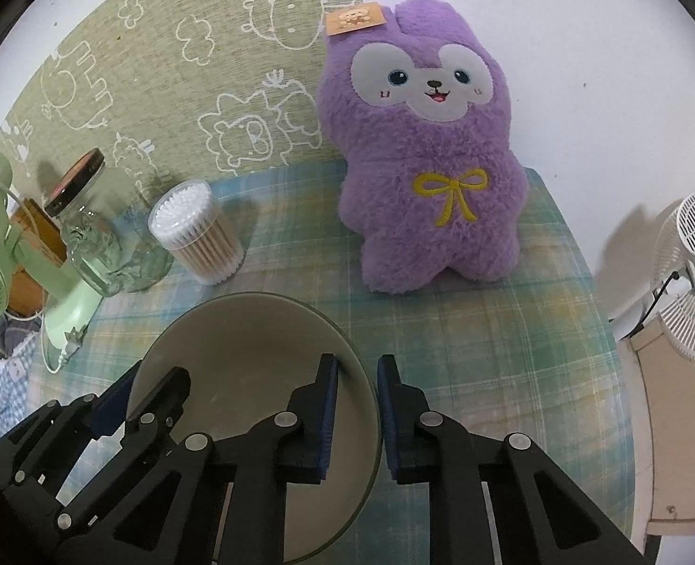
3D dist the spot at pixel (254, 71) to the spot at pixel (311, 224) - 15.4 centimeters
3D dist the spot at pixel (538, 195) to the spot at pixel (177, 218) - 31.8 centimeters
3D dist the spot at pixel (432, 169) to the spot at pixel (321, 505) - 17.3 centimeters
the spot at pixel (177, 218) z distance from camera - 17.7 centimeters
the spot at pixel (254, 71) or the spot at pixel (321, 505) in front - The spot at pixel (321, 505)
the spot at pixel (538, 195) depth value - 23.4 centimeters
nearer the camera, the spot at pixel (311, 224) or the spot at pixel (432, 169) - The spot at pixel (432, 169)
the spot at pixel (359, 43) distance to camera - 13.4 centimeters
